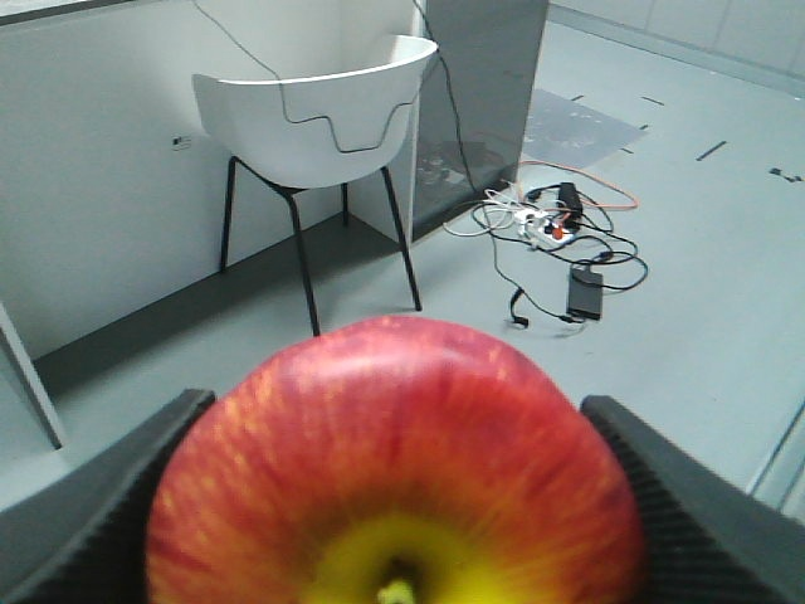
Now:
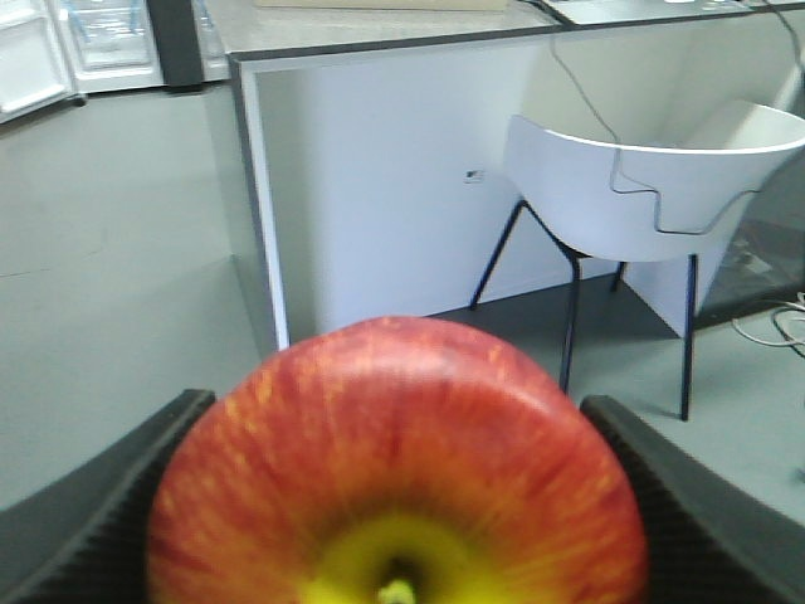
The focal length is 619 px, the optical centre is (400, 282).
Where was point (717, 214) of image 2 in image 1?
[384, 128]
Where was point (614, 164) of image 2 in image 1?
[282, 98]
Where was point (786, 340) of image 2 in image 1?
[484, 228]
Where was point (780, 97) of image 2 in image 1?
[414, 27]
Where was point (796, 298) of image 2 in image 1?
[486, 195]
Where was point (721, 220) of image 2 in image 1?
[389, 134]
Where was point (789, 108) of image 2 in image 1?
[422, 35]
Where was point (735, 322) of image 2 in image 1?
[445, 226]
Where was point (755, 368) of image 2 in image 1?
[465, 256]
